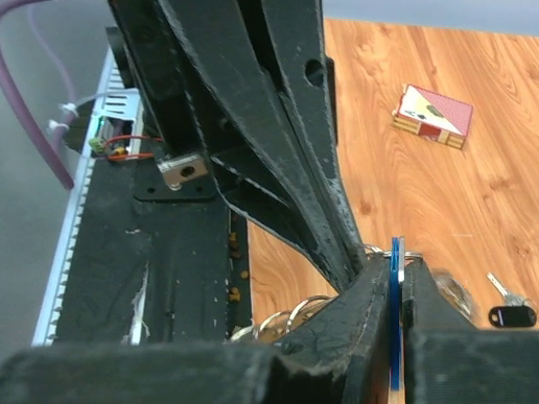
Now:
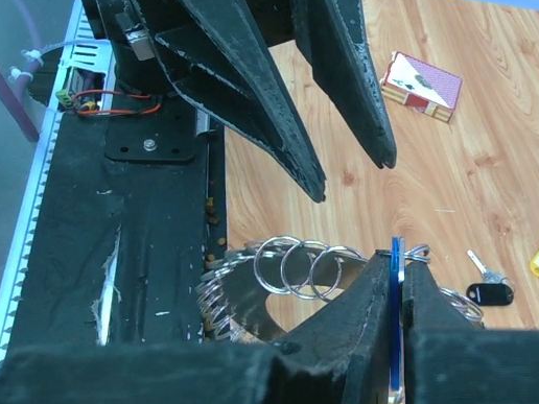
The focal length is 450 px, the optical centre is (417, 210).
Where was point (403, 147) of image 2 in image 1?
[418, 175]
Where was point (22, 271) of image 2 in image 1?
[57, 310]
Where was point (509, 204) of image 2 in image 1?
[526, 225]
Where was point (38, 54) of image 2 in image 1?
[73, 107]
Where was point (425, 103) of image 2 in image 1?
[438, 132]
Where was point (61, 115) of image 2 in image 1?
[93, 161]
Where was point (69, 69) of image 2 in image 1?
[101, 118]
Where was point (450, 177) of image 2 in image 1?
[466, 202]
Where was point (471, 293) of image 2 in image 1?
[493, 316]
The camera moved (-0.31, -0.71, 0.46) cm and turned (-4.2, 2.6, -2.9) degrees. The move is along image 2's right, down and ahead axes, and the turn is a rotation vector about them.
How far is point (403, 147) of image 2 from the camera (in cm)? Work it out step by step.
In image 1: (418, 175)
Lens distortion: small
Corrected for the turn = (418, 175) rotated by (4.2, -2.6, 2.9) degrees = (400, 141)
Shift in y = 141 - 147 = -6 px, too small to triangulate
Depth ≈ 49.5 cm
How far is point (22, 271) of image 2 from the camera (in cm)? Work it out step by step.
In image 1: (57, 310)
Lens distortion: too large to triangulate
Depth ≈ 31.7 cm
